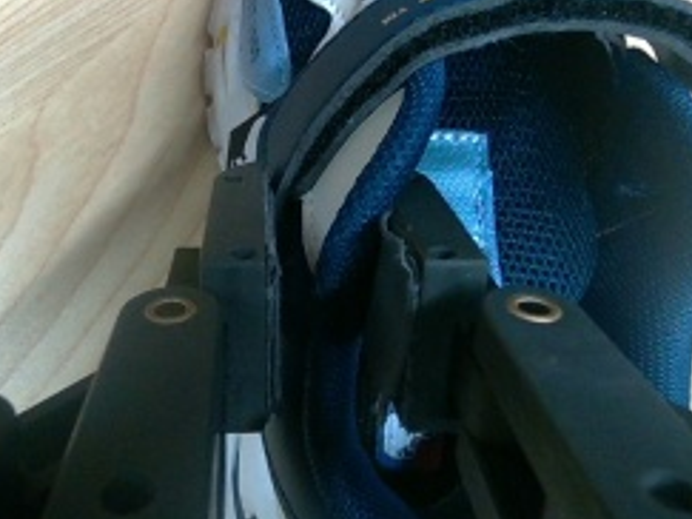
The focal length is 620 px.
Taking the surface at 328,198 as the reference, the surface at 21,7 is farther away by 0.059 m.
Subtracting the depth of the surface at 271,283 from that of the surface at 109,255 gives 0.075 m.
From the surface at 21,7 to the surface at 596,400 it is 0.173 m.
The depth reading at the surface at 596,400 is 0.066 m.
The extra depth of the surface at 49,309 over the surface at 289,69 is 0.024 m.
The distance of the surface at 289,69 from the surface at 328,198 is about 0.043 m.
